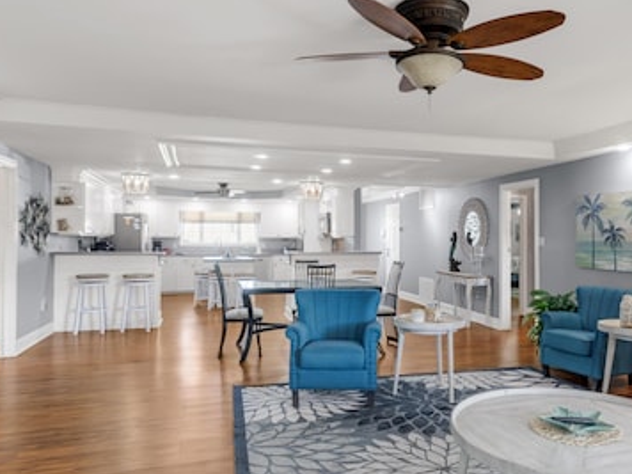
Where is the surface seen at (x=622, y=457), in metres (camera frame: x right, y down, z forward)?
(1.20, 0.86, 2.00)

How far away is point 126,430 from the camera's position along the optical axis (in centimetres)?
374

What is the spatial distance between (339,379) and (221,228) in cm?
940

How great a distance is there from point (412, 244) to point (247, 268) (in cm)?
320

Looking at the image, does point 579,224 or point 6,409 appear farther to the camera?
point 579,224

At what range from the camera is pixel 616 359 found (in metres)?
4.20

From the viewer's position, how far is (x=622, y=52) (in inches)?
117

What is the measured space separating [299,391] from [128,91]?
2.61m

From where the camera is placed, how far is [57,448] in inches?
137

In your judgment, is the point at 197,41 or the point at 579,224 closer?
the point at 197,41

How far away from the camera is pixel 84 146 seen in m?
5.77

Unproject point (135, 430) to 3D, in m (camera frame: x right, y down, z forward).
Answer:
(-1.16, 1.27, 3.73)

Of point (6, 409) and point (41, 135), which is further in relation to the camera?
point (41, 135)

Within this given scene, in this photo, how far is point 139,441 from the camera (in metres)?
3.54

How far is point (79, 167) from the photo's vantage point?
7.50m

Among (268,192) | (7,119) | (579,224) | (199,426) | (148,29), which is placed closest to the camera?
(148,29)

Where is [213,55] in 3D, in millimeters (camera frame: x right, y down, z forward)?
(-601, -1100, 3348)

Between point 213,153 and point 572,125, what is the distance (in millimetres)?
3766

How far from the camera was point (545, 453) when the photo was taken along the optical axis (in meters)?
2.07

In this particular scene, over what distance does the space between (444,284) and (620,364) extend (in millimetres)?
4704

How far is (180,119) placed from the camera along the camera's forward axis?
16.3 ft

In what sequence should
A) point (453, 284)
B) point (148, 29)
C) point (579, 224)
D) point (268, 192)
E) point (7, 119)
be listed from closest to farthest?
point (148, 29)
point (7, 119)
point (579, 224)
point (453, 284)
point (268, 192)

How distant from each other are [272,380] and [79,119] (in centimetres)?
275
